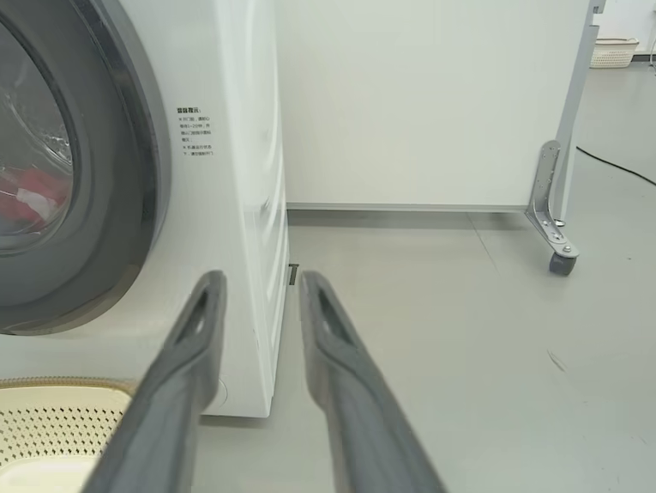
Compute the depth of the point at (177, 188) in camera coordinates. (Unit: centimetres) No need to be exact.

38 centimetres

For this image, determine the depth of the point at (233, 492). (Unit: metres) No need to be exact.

0.52 metres

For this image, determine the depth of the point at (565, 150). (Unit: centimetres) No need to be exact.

97 centimetres

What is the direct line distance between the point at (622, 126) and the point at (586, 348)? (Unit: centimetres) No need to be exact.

132 centimetres

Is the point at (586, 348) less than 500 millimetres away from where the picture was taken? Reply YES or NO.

NO

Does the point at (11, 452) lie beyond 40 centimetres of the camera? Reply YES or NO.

YES

